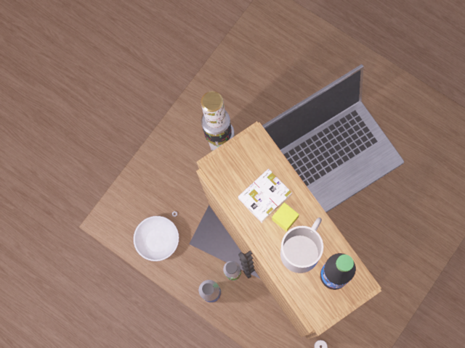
I'm trying to tell which is farther from the camera, the mug seen at column 301, row 248 or the surface at column 224, row 299.
The surface at column 224, row 299.
Depth reading at the bottle seen at column 210, row 291?
6.1 feet.
Please determine how far apart the bottle seen at column 210, row 291 and the can seen at column 213, row 109 are.
1.5 feet.
